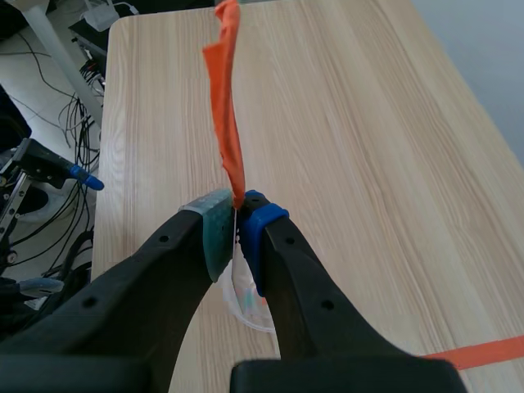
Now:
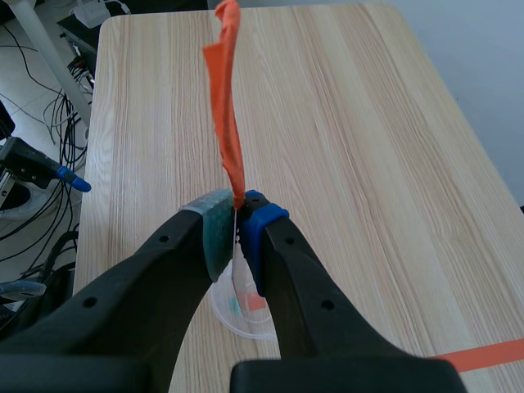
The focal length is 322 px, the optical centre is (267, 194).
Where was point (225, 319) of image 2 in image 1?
[240, 314]
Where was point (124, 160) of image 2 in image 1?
[136, 159]
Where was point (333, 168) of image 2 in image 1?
[345, 160]
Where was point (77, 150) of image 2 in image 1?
[91, 152]
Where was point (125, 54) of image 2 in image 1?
[135, 54]
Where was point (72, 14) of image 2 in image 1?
[82, 18]
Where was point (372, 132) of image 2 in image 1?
[385, 123]
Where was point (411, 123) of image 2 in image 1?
[424, 112]
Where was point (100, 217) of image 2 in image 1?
[114, 216]
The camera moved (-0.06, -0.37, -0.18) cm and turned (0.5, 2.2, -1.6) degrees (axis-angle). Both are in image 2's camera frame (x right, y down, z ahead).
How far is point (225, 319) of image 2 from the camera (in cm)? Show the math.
Same point in image 1: (240, 314)
Lens distortion: small
With the camera's turn undone = (240, 314) rotated by (-0.5, -2.2, 1.6) degrees = (224, 317)
Shift in y = 317 - 319 = -2 px, too small to triangulate
Estimated depth ~ 36.5 cm
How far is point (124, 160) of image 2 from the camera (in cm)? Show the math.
Same point in image 1: (136, 159)
Lens distortion: small
With the camera's turn undone = (136, 159) rotated by (-0.5, -2.2, 1.6) degrees = (123, 157)
Shift in y = 157 - 160 = -3 px, too small to triangulate
Estimated depth ~ 45.9 cm
